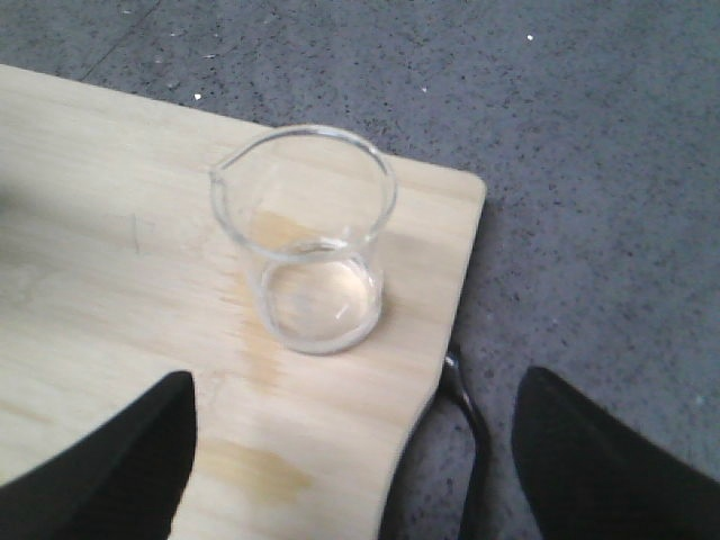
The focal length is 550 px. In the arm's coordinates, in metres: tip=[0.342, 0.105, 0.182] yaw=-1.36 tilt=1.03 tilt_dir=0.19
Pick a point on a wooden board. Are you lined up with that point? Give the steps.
Wooden board: pixel (124, 291)
Going straight down, the gripper lands at: (363, 483)
Offset right in the image ≈ -0.083 m
Offset up in the image ≈ 0.066 m
Image right, in the arm's axes = (cos(yaw), sin(yaw)) = (cos(-1.36), sin(-1.36)) = (0.209, -0.978)
Image up, in the arm's axes = (-sin(yaw), cos(yaw)) = (0.978, 0.209)
Move = offset right · image right + offset up · image up = -0.083 · (0.209, -0.978) + 0.066 · (0.978, 0.209) = (0.047, 0.095) m
Goal = tip + move = (0.342, 0.105) + (0.047, 0.095) = (0.389, 0.200) m
Length of the move = √(0.047² + 0.095²) = 0.106 m
Lined up (within 0.02 m)? 0.106 ≥ 0.02, so no
